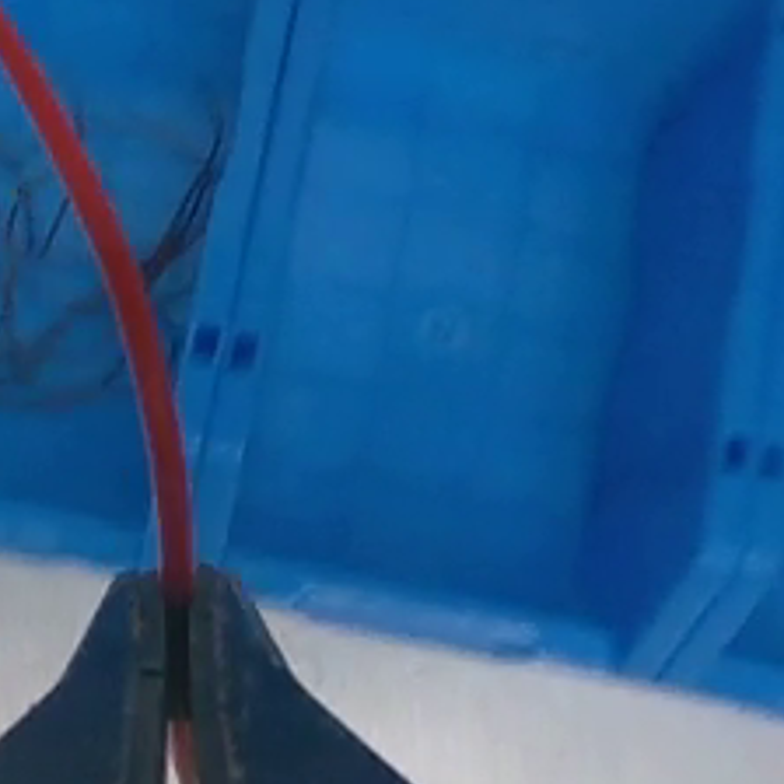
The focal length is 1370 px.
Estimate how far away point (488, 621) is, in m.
0.430
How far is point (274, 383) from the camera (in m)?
0.494
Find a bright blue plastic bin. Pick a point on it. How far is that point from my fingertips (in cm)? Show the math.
Where the fingertips would meet: pixel (177, 593), depth ≈ 14.9 cm
Bright blue plastic bin: pixel (477, 446), depth ≈ 49.2 cm
Ahead = object depth − fingertip depth = 49.2 − 14.9 = 34.3 cm
Right of the fingertips ≈ 10.5 cm
Down from the fingertips ≈ -1.2 cm
Total distance = √(ahead² + right² + down²) = √(34.3² + 10.5² + (-1.2)²) = 35.9 cm
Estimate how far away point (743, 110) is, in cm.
41.7
